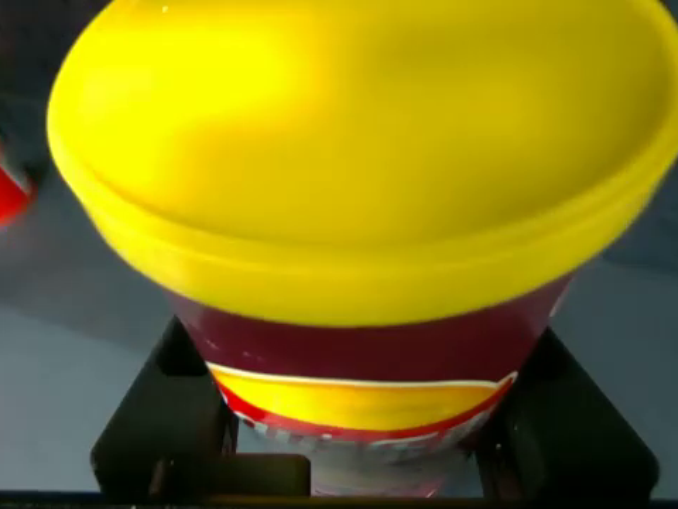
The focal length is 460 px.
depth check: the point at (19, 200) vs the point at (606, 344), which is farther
Farther: the point at (19, 200)
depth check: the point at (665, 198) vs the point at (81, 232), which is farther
Farther: the point at (81, 232)
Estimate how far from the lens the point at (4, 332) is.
Approximately 0.285 metres.
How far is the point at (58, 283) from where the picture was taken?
Depth: 0.308 metres.
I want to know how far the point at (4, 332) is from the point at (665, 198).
My estimate is 0.407 metres.
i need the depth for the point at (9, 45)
0.312 metres.
